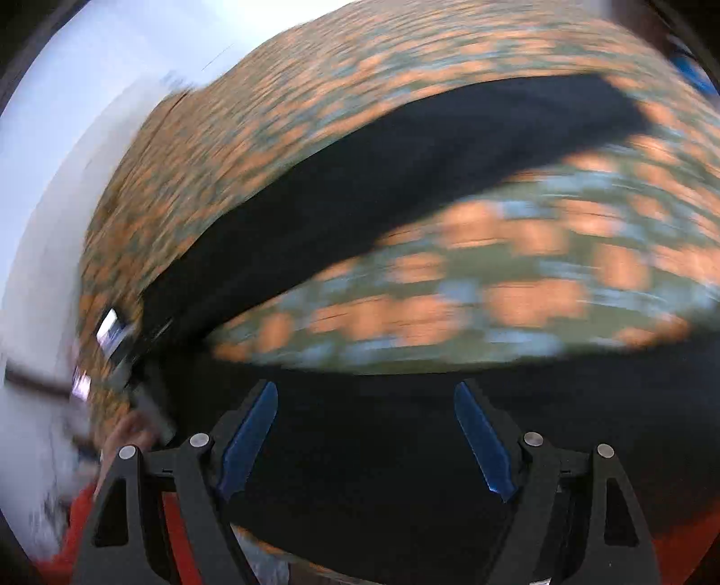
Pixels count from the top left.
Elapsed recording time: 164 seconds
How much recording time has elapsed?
164 seconds

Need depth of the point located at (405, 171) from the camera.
23.8 cm or so.

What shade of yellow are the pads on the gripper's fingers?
The pads are not yellow; they are blue.

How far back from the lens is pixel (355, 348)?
Roughly 21.0 cm.

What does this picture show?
It shows a gripper in front of black fabric spread on a cloth patterned in orange, green and blue-grey.

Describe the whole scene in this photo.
A patterned cloth in orange, green and blue-grey covers a surface, with long pieces of black fabric lying across it. Two dark gripper fingers with blue pads reach in from the bottom, and part of a hand is visible at the left near a blurry grey object. Bits of red show at the lower edges, and a pale area fills the upper left.

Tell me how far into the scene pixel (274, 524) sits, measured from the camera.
18.6 cm from the camera.

